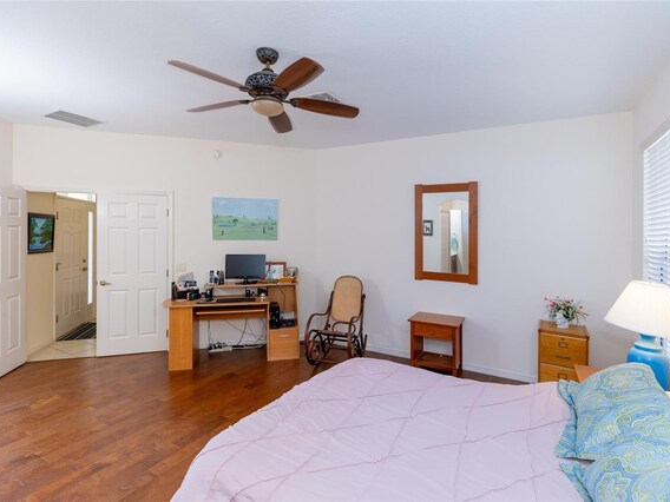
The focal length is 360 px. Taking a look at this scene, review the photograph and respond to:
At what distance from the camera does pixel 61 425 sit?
2.86 m

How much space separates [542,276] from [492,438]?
2505mm

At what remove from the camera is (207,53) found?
93.6 inches

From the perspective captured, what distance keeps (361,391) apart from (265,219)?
10.7ft

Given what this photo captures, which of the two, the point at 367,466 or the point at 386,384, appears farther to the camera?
the point at 386,384

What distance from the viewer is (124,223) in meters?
4.51

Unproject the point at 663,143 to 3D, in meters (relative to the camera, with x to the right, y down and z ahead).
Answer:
(2.35, -0.77, 2.44)

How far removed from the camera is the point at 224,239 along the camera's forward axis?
15.7 ft

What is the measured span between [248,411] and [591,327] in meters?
3.28

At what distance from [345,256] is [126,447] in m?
3.05

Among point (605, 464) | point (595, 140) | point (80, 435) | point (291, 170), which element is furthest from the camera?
point (291, 170)

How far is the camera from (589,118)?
130 inches

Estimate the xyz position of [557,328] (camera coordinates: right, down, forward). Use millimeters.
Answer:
(2041, 707, 3176)

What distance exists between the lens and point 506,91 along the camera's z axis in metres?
2.83

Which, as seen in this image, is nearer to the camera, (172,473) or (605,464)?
(605,464)

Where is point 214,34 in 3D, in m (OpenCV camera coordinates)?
(-0.72, -1.29, 2.16)

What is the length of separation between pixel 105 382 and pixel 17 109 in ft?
9.26

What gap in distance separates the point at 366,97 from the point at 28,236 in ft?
14.4

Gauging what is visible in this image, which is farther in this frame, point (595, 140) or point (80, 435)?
point (595, 140)

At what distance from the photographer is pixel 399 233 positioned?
173 inches

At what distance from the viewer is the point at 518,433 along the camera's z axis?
1.61 metres

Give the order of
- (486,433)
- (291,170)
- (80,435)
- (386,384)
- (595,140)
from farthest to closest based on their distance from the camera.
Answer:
(291,170)
(595,140)
(80,435)
(386,384)
(486,433)

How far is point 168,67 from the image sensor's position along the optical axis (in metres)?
2.62
